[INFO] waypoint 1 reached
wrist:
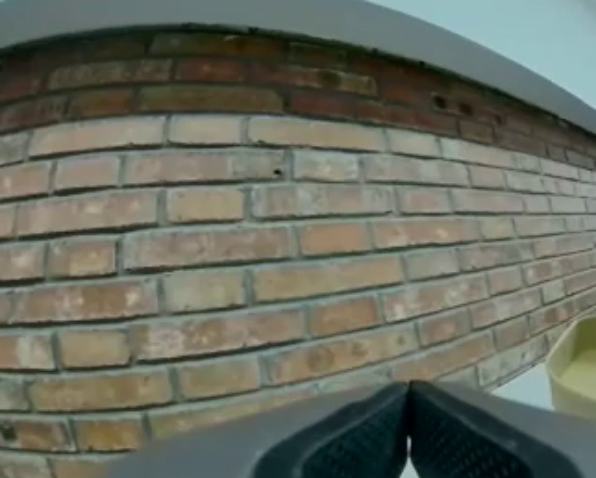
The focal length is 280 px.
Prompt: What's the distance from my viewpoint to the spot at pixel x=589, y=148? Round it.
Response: roughly 62 centimeters

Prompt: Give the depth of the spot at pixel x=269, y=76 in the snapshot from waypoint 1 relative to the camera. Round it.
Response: roughly 46 centimeters

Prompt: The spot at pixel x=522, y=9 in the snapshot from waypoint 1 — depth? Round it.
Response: roughly 47 centimeters

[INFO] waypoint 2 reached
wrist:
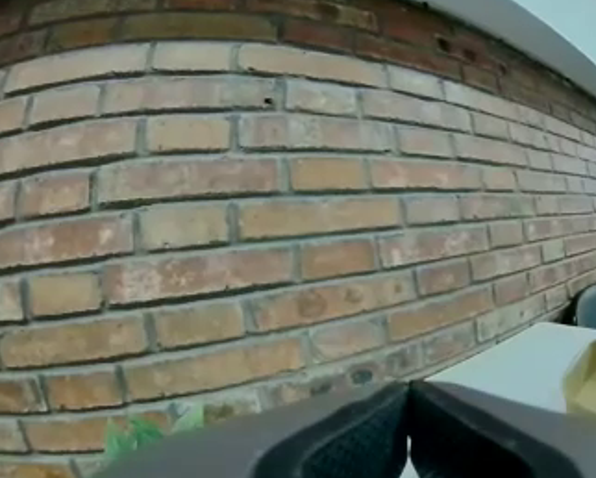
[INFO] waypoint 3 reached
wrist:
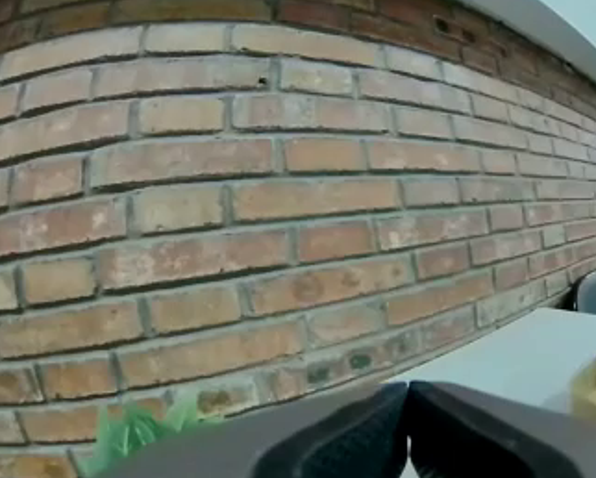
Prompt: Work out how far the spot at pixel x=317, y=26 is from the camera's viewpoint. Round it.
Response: roughly 39 centimeters

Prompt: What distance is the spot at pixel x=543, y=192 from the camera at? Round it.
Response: roughly 46 centimeters

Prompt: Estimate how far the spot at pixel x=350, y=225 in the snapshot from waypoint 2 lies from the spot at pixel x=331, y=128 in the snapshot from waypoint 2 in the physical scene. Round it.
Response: roughly 14 centimeters

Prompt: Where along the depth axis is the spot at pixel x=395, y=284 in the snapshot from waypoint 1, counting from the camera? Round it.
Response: roughly 43 centimeters

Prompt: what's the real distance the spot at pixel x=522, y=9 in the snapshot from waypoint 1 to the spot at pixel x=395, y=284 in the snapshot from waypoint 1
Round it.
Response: roughly 84 centimeters

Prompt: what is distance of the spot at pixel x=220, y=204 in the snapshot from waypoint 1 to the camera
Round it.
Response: roughly 41 centimeters

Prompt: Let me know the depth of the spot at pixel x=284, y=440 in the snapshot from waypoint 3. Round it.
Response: roughly 7 centimeters

